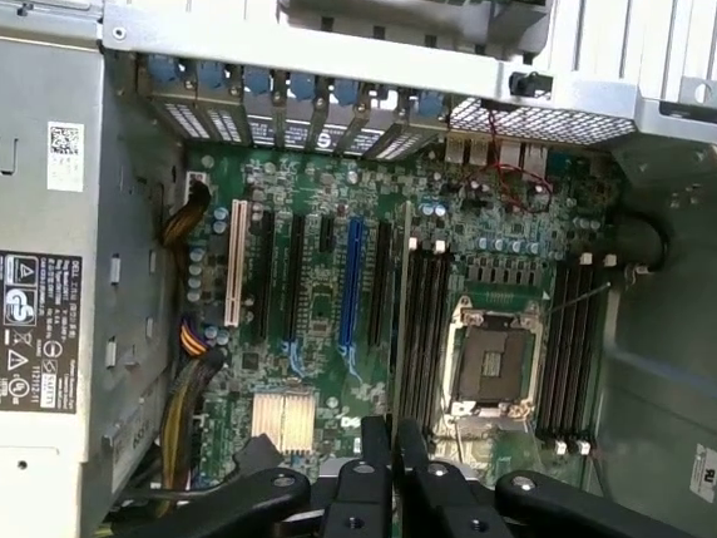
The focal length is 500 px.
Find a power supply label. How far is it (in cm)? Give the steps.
Location: (11, 330)
Endpoints: (10, 411), (15, 253)
Size in pixels = sqrt((15 - 10)**2 + (411 - 253)**2) = 158 px
Real size ~ 6.3 cm
Depth = focal length * real size / size in pixels = 500 * 6.3 / 158 = 19.9 cm
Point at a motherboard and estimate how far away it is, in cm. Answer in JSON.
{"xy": [325, 297], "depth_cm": 35.8}
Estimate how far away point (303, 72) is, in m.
0.196
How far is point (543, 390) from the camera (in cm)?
38.8
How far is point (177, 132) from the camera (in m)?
0.307
